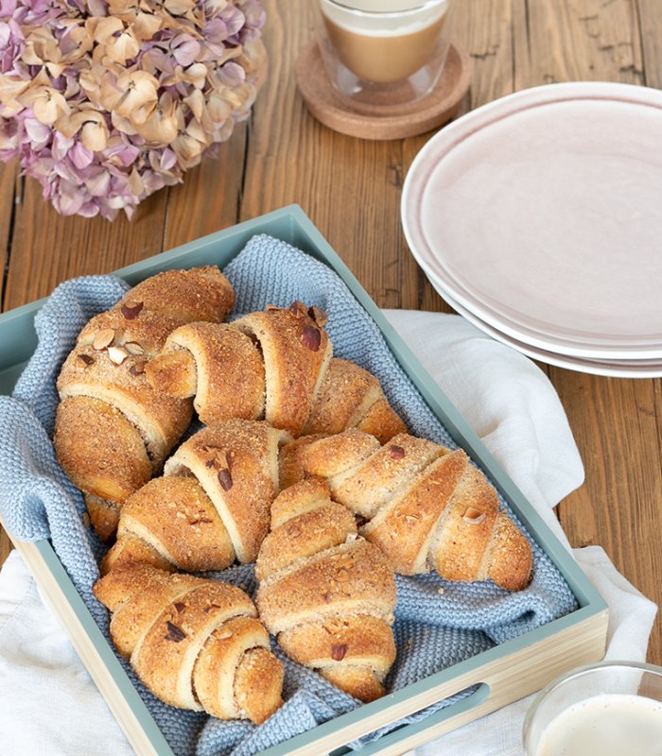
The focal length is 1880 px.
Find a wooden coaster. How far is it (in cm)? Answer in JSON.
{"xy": [382, 114], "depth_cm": 111.2}
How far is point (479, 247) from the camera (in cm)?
102.4
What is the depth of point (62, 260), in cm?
106.7
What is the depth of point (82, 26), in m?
0.969
